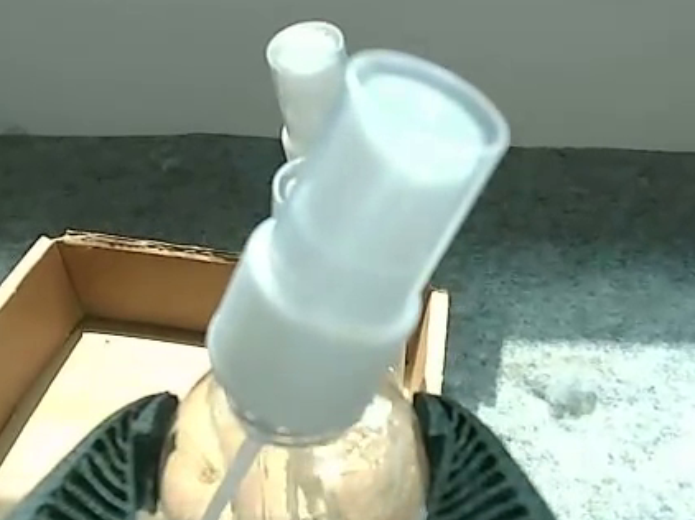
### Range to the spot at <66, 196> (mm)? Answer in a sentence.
Relative to the camera, the spot at <66, 196> sits at a depth of 372mm.

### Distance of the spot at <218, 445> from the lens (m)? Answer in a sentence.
Along the camera's viewing axis, the spot at <218, 445> is 0.109m out.

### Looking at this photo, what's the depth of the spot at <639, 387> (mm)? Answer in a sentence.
The spot at <639, 387> sits 283mm from the camera.

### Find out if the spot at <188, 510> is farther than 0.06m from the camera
yep

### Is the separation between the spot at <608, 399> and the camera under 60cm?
yep

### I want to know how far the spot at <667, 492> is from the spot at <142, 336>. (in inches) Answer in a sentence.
The 3D distance between the spot at <667, 492> and the spot at <142, 336> comes to 7.8in.

